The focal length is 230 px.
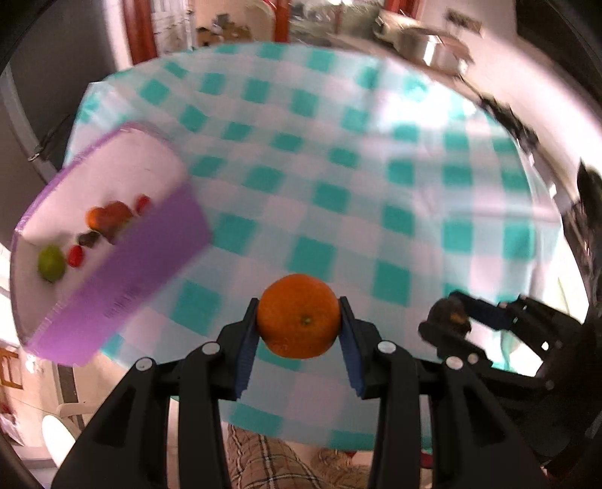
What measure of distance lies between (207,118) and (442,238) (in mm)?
530

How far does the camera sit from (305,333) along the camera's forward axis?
0.093 m

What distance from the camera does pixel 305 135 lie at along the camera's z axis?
433 millimetres

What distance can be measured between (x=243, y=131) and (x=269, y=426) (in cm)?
50.0

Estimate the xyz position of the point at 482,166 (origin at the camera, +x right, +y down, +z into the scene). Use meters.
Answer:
(0.327, -0.146, 0.301)

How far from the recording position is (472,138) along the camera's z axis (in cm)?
34.3

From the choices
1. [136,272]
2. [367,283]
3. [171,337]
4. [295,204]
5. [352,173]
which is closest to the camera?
[136,272]

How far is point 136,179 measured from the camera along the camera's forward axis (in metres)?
0.350

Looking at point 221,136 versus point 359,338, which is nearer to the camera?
point 359,338

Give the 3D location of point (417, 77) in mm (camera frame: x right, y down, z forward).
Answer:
(252, -367, 348)

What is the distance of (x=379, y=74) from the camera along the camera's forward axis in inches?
14.46

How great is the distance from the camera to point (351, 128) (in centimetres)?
43.9

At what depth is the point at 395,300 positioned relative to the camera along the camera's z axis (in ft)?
0.915

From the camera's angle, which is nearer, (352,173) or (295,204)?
(295,204)

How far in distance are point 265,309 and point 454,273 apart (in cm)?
33.0

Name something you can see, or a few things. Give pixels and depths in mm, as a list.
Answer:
- purple box [124, 271]: 186 mm
- checked tablecloth [338, 196]: 359 mm

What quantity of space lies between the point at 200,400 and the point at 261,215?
292 mm

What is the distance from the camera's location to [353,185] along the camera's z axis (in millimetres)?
375
